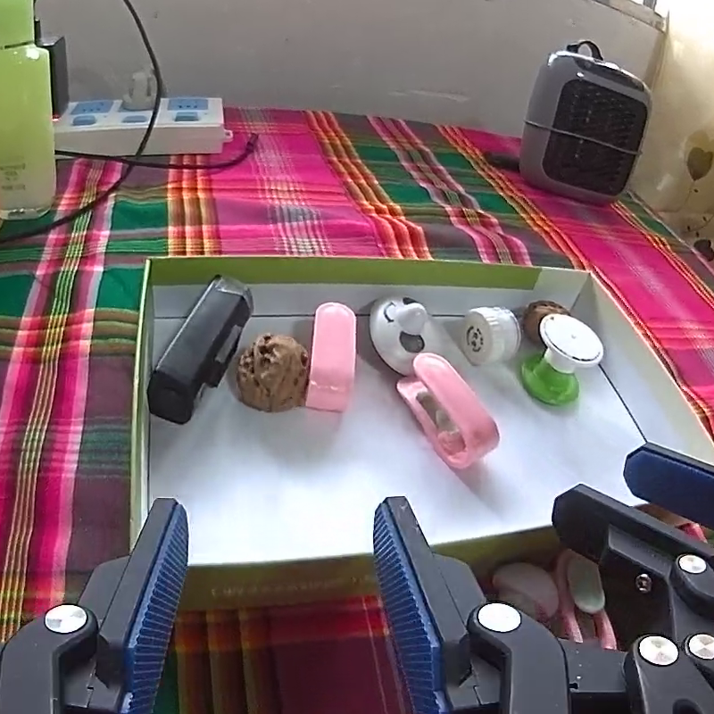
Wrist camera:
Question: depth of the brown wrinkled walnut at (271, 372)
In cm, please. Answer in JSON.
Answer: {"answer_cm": 20.9}

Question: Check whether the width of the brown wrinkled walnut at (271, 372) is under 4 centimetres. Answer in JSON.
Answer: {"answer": true}

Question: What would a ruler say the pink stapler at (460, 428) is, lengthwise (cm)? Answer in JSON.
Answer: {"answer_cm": 4.5}

